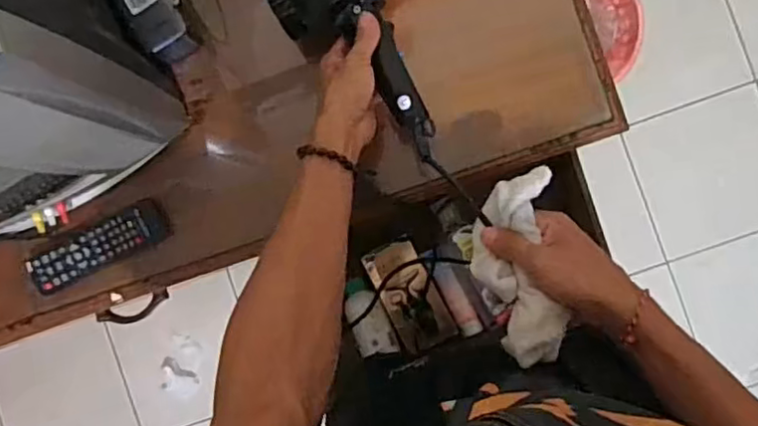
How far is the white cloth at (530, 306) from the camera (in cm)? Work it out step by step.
Opposite edges: (505, 179), (528, 368)
True size parallel to the image plane: about 15.6 cm
Size in the image = sqrt((528 - 505)^2 + (368 - 179)^2) = 190 px
Focal length: about 640 px
Distance from the camera = focal length * true size / size in the image = 640 * 15.6 / 190 = 52.5 cm
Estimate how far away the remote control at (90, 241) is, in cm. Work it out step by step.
Opposite edges: (30, 278), (167, 213)
True size parallel to the image plane: about 16.2 cm
Size in the image = sqrt((167 - 30)^2 + (278 - 213)^2) = 152 px
Distance from the camera = focal length * true size / size in the image = 640 * 16.2 / 152 = 68.2 cm
